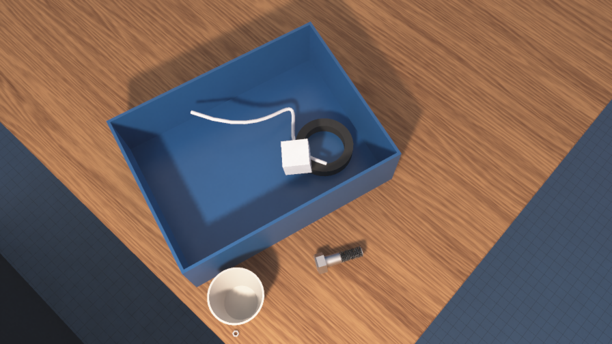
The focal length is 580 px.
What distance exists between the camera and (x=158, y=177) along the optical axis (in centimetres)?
106.3

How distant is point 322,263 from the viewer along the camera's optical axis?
97.5 centimetres

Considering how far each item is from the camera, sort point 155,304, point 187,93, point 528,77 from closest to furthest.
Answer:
point 187,93 < point 528,77 < point 155,304

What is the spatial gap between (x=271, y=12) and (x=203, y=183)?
0.395m

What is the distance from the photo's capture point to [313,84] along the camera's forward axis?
1.130 metres

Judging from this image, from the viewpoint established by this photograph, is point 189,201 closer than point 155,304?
Yes

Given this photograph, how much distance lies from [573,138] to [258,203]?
0.605 meters

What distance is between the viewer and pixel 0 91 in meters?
1.134

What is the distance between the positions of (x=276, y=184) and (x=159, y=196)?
0.214m

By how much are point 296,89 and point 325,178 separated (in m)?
0.193

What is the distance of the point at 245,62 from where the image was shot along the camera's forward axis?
1036 mm

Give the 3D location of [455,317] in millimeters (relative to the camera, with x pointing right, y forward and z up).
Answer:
(464, 1780, -449)

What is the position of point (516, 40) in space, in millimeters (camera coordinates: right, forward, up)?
(427, 1166, 266)

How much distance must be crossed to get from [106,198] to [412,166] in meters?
0.567

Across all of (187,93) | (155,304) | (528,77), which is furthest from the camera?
(155,304)

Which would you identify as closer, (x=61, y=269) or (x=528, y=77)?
(x=528, y=77)

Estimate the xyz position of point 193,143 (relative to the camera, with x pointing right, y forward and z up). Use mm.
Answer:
(-212, 1087, 54)

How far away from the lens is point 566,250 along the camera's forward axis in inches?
72.88

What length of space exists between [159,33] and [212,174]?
1.103ft

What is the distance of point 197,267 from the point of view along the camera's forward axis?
35.17 inches

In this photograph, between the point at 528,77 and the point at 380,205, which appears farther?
the point at 528,77

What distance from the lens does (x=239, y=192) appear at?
1052 mm

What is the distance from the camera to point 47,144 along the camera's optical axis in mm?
1092
